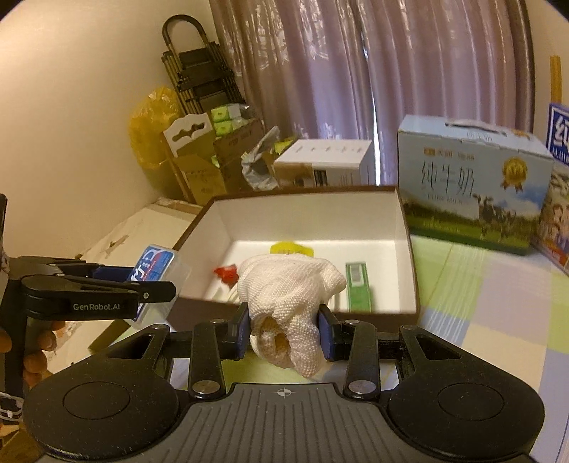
**Question:** Depth reading at point [295, 48] in centimetres? A rough figure will do. Reply in plain English.
**Answer:** The depth is 123 cm.

**Question:** From the camera's point of view, is point [455, 333] or point [152, 308] farther away? Reply in plain English.
**Answer:** Point [455, 333] is the farther one.

**Question:** quick q: point [150, 61] under 50 cm from the cam?
**Answer:** No

